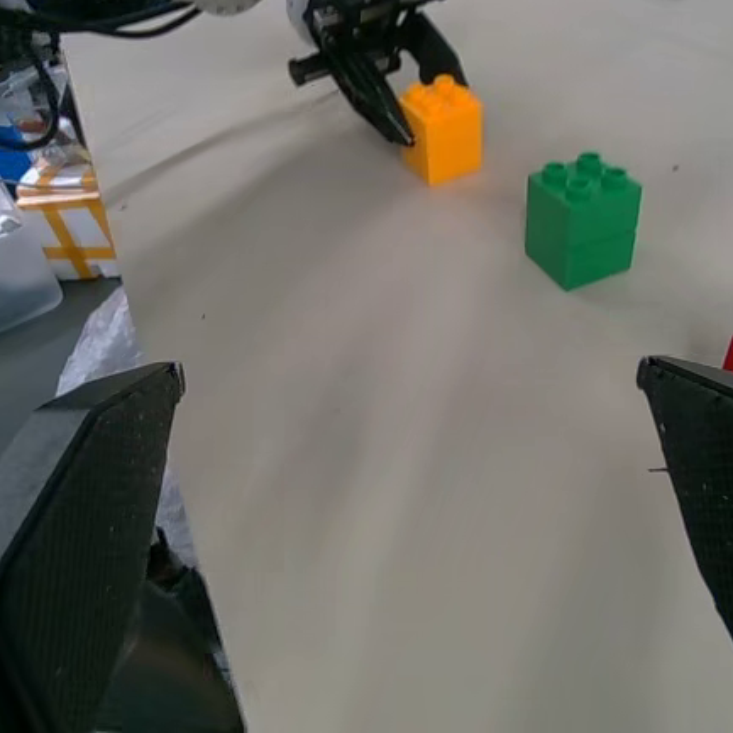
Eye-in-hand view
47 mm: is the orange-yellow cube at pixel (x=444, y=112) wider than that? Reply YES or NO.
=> NO
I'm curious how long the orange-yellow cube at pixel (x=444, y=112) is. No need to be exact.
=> ~49 mm
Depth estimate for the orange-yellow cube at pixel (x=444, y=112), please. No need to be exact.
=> ~310 mm
